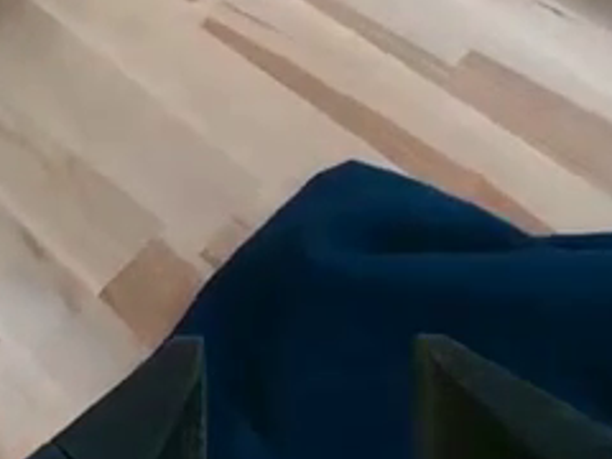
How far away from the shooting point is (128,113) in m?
0.408

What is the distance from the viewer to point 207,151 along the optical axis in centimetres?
39.4

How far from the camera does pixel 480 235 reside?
33.6cm

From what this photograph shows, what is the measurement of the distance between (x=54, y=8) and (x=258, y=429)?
10.14 inches

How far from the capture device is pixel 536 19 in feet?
1.327

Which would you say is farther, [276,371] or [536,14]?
[536,14]

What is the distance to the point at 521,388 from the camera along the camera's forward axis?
90 mm

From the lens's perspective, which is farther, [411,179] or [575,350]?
[411,179]

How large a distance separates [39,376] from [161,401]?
29.5 cm

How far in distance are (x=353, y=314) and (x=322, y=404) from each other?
0.121 feet

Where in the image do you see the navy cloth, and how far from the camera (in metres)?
[327,355], 0.325 metres

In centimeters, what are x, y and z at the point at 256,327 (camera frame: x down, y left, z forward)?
(4.0, 2.1, 33.8)

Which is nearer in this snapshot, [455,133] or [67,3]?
[455,133]

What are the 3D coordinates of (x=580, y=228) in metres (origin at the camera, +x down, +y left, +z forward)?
(0.000, -0.114, 0.359)

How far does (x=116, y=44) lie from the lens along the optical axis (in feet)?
1.400

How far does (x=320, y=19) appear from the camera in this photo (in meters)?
0.419

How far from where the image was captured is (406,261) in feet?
1.058

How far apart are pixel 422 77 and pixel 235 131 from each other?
0.301 ft
